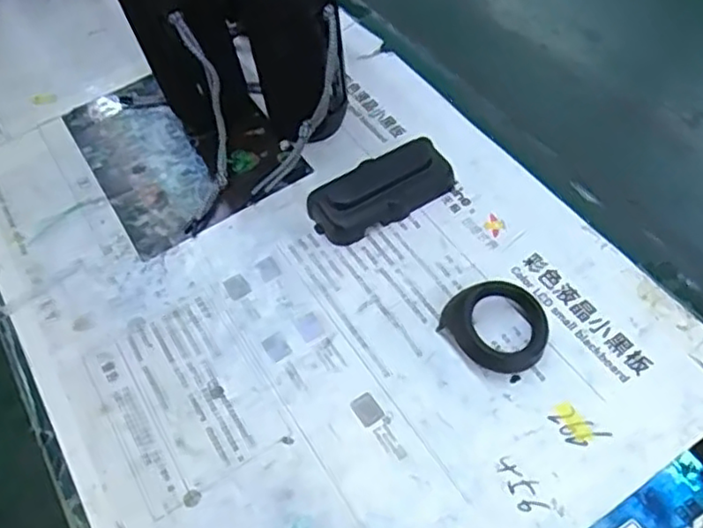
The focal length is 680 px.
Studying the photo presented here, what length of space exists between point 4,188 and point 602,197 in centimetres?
48.1

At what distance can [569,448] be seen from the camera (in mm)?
384

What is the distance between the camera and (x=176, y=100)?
0.610 metres

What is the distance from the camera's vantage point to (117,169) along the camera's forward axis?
1.875 feet

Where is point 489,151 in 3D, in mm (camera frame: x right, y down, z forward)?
(109, -89, 534)

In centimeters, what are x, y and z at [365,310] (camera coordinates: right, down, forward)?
(1.0, 3.1, 45.9)

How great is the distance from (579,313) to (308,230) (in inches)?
7.96

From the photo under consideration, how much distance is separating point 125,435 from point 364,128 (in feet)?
0.972

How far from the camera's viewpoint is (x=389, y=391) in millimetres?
424

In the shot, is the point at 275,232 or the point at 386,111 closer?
the point at 275,232

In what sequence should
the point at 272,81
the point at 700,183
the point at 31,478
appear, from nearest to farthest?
the point at 700,183 → the point at 272,81 → the point at 31,478

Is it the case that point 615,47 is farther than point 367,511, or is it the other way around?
point 615,47

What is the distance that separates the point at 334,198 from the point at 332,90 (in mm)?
83

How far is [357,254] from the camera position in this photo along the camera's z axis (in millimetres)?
488

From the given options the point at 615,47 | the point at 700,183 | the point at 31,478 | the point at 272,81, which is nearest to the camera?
the point at 700,183

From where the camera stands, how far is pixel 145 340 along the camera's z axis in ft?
1.536

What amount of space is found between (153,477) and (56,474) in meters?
0.059

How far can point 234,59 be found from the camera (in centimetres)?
56.2

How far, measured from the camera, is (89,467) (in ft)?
1.387

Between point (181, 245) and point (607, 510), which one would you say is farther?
point (181, 245)

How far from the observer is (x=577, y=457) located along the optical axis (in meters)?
0.380

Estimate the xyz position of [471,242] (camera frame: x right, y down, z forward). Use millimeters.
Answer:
(85, -15, 479)

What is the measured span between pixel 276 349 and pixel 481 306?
0.449 ft
